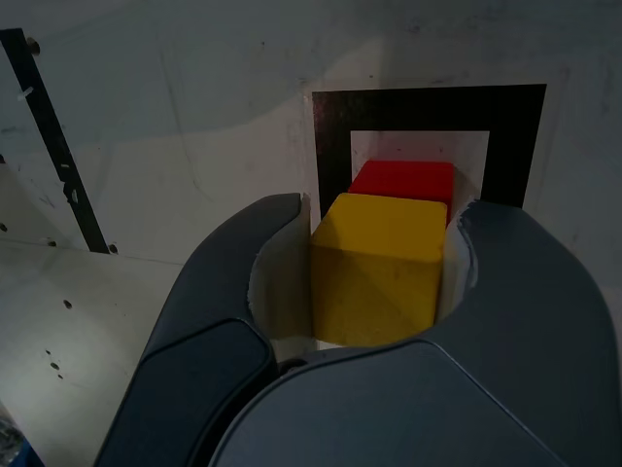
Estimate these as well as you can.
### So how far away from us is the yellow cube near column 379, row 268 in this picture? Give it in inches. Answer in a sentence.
The depth of the yellow cube near column 379, row 268 is 4.1 in.

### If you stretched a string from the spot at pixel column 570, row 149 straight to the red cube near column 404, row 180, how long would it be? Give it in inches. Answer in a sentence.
A string stretched from the spot at pixel column 570, row 149 to the red cube near column 404, row 180 would measure 2.7 in.

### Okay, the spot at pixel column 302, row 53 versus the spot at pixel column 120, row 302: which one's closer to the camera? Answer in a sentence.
Between the spot at pixel column 302, row 53 and the spot at pixel column 120, row 302, the one more in the foreground is the spot at pixel column 302, row 53.

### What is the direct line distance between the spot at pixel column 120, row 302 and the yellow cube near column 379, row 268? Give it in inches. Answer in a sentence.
The spot at pixel column 120, row 302 and the yellow cube near column 379, row 268 sit about 10.7 in from each other.

